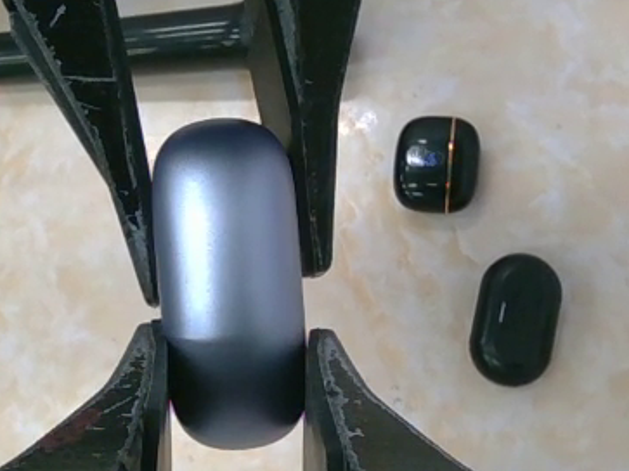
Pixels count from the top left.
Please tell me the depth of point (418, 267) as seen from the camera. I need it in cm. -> 41.0 centimeters
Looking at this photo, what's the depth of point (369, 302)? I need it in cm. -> 40.9 centimeters
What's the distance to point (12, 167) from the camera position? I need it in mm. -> 465 millimeters
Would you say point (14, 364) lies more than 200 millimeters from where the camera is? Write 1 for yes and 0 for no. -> 1
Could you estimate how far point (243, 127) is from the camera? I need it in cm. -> 14.0 centimeters
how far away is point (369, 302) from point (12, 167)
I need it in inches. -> 9.5 inches
